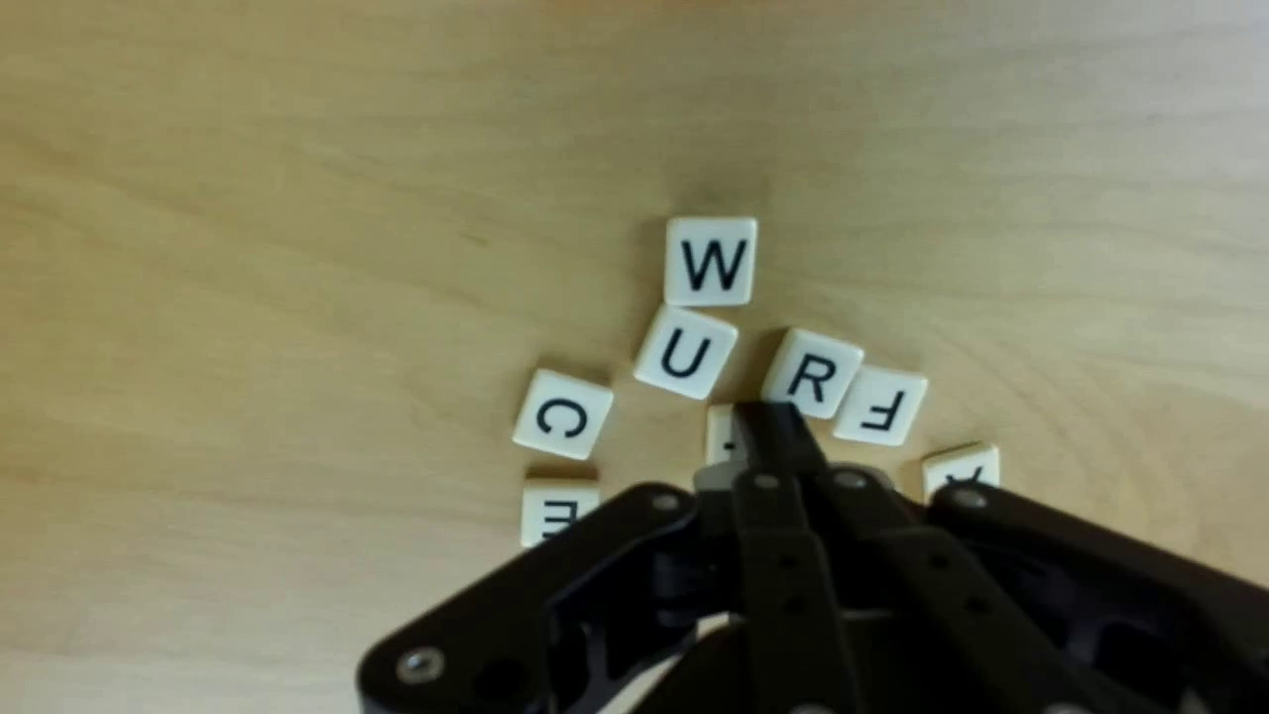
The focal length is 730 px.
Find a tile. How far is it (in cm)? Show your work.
Position in the image: (711, 244)
Edge pixels: (665, 261), (754, 261)
Apparent span = 754 - 665 = 89 px
Real span ≈ 1.9 cm
Distance = focal length * real span / apparent span = 730 * 1.9 / 89 = 15.6 cm
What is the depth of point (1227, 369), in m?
0.18
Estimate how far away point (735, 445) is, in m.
0.16
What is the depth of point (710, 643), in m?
0.09
